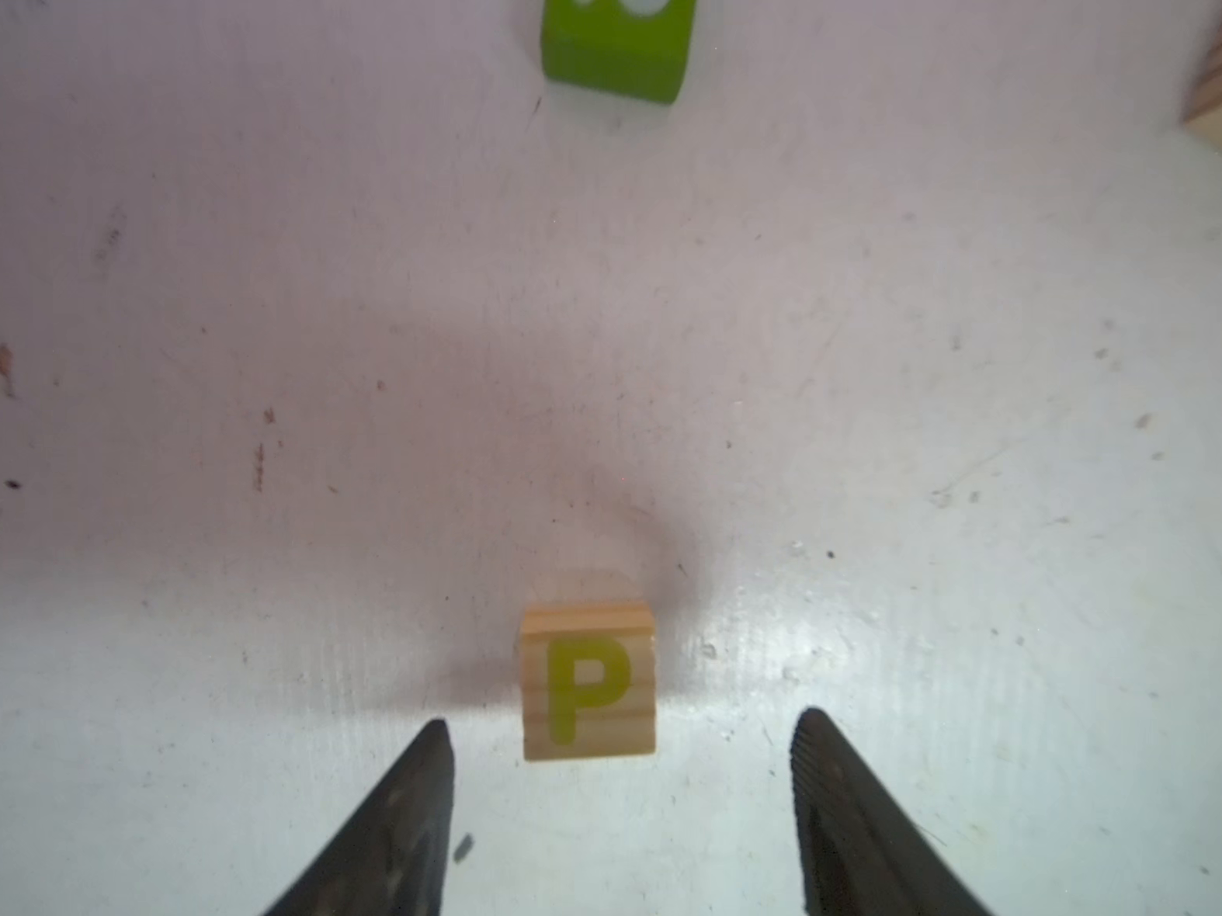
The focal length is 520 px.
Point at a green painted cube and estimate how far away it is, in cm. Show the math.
Pixel: (617, 50)
Endpoints: (541, 36), (687, 52)
Apparent size = sqrt((687 - 541)**2 + (52 - 36)**2) = 147 px
Actual size ~ 2.9 cm
Depth = focal length * actual size / apparent size = 520 * 2.9 / 147 = 10.3 cm
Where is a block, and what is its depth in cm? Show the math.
Pixel: (586, 648)
Endpoints: (521, 683), (654, 676)
Apparent size = sqrt((654 - 521)**2 + (683 - 676)**2) = 133 px
Actual size ~ 2.9 cm
Depth = focal length * actual size / apparent size = 520 * 2.9 / 133 = 11.3 cm
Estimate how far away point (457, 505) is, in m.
0.12
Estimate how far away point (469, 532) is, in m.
0.12
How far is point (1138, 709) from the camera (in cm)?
13.9
